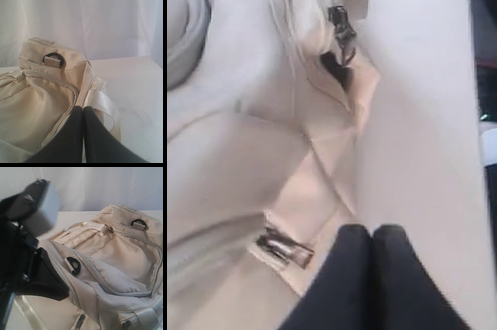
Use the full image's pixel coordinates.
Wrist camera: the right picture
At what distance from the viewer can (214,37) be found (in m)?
0.29

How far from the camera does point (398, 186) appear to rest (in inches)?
14.77

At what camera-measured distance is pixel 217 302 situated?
316 mm

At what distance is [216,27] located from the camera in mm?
290

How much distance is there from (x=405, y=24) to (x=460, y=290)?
18.3 cm

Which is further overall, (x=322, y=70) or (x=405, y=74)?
(x=405, y=74)

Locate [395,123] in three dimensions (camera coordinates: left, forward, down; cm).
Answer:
(-4.2, 38.7, -2.7)

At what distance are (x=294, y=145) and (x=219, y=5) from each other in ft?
0.27

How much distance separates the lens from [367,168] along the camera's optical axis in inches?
14.96

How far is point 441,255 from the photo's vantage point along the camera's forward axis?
1.186 ft

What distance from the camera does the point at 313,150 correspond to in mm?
293

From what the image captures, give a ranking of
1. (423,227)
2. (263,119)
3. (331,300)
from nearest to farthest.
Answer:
(331,300) < (263,119) < (423,227)

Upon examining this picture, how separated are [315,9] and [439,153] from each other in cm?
15.9

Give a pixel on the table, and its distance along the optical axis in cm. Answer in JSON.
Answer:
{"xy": [424, 90], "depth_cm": 39.2}

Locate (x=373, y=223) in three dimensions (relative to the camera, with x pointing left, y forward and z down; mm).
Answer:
(-26, 369, 37)

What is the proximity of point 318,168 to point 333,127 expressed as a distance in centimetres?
2.3

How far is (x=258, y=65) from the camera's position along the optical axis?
0.27 metres

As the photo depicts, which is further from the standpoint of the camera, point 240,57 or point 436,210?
point 436,210
